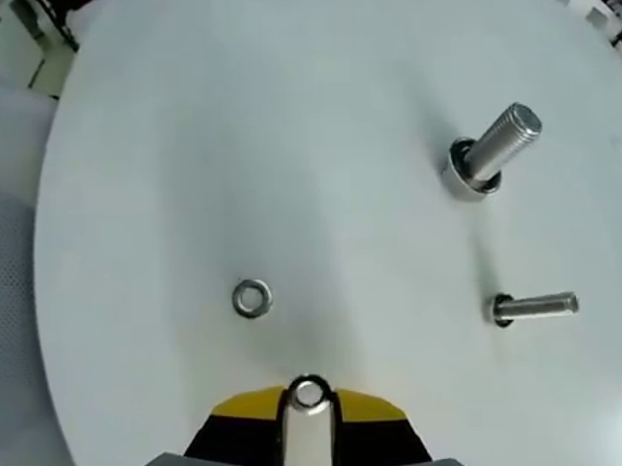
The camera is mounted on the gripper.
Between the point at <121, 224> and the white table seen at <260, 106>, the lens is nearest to the point at <121, 224>.
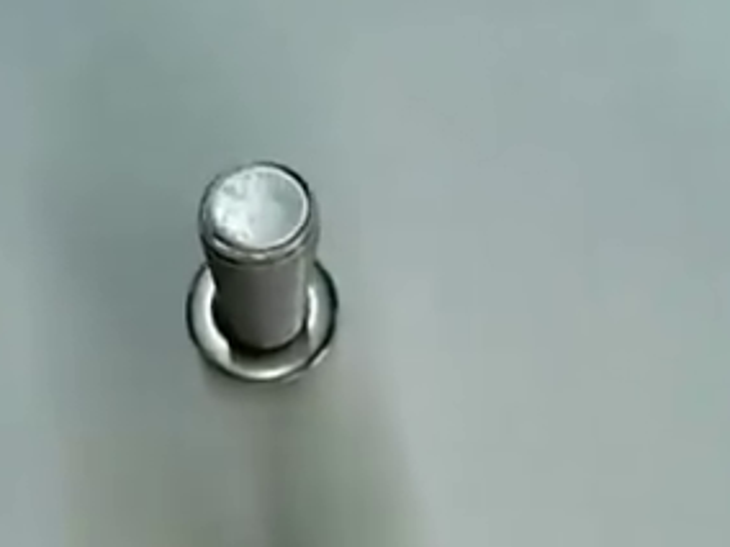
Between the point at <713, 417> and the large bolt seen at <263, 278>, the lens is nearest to the large bolt seen at <263, 278>.
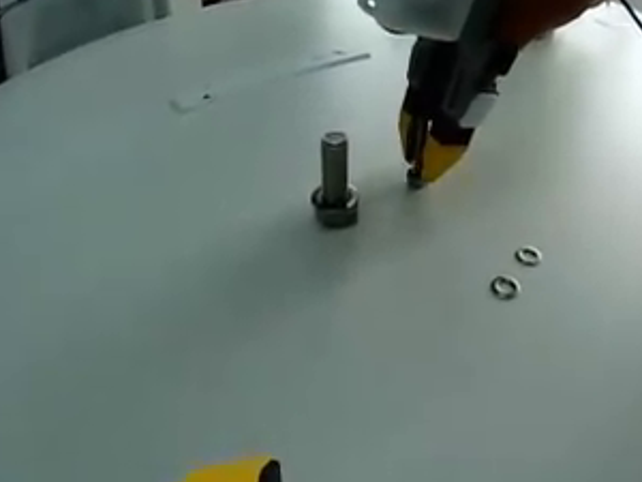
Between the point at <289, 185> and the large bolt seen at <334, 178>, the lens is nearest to the large bolt seen at <334, 178>.
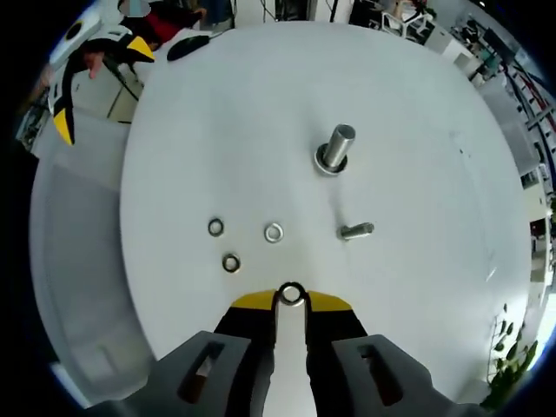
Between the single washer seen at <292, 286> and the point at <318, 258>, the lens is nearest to the single washer seen at <292, 286>.
